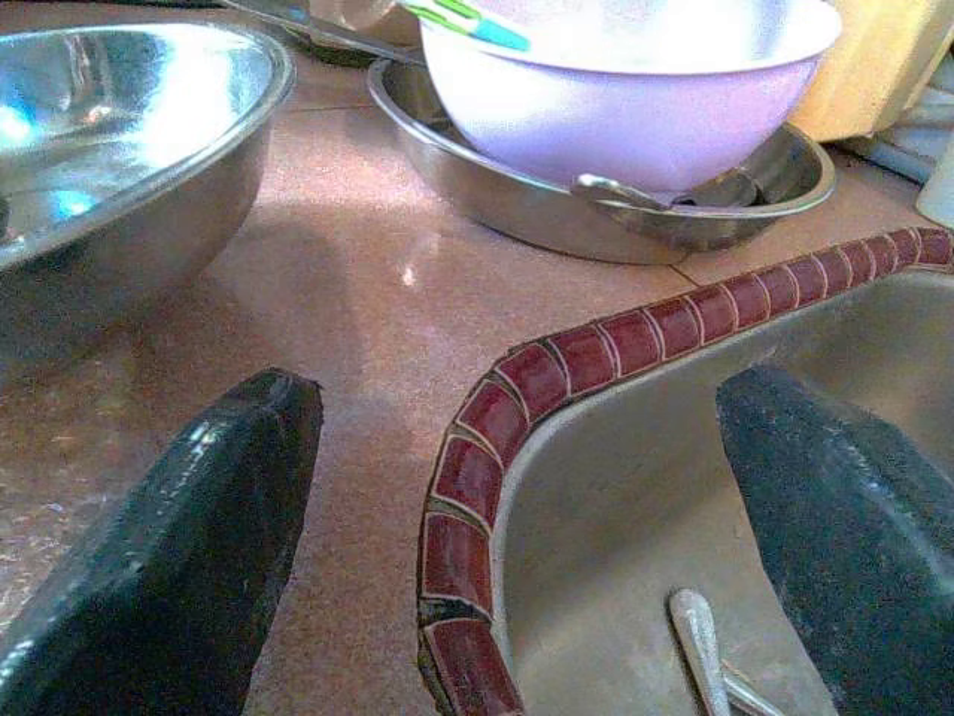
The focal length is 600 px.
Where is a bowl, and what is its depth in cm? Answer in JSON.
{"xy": [650, 96], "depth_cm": 16.8}
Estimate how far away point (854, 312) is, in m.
0.26
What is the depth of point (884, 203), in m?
0.29
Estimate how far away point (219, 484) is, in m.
0.07
